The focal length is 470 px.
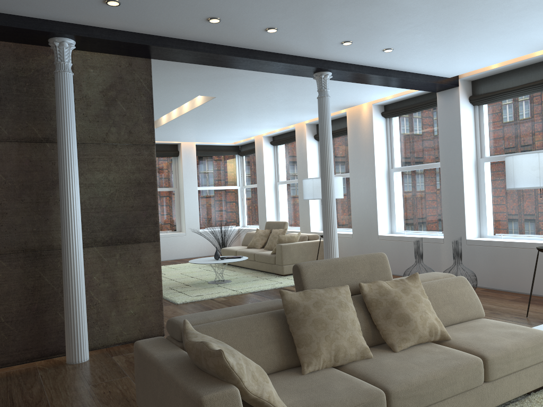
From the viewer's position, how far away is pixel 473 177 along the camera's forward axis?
6.92 metres

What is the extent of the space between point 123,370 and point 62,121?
2235mm

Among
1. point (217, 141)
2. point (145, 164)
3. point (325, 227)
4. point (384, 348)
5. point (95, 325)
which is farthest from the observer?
point (217, 141)

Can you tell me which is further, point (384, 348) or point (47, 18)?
point (47, 18)

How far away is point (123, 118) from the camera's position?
475cm

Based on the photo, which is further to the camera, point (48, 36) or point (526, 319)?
point (526, 319)

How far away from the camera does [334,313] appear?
2776 mm

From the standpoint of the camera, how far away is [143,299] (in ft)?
15.8

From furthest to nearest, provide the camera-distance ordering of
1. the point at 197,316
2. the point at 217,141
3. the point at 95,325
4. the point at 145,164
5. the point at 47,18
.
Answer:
the point at 217,141 > the point at 145,164 > the point at 95,325 > the point at 47,18 > the point at 197,316

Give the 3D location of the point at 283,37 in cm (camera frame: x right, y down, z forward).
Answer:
(12, -167, 473)

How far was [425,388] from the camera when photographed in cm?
250

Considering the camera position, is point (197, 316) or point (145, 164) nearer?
point (197, 316)

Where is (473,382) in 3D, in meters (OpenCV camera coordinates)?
(1.16, 1.03, 2.71)

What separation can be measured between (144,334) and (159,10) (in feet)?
10.2

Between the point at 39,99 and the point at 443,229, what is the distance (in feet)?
18.6

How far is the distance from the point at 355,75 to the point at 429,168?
2.59 metres

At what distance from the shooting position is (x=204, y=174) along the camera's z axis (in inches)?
507

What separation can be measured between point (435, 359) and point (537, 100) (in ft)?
16.0

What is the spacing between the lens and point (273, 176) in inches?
465

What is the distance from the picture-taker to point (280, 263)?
842 centimetres

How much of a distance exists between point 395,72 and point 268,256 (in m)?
4.12

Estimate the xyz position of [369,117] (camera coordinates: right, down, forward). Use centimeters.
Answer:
(175, -154, 841)

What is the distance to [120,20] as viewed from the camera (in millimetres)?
4100
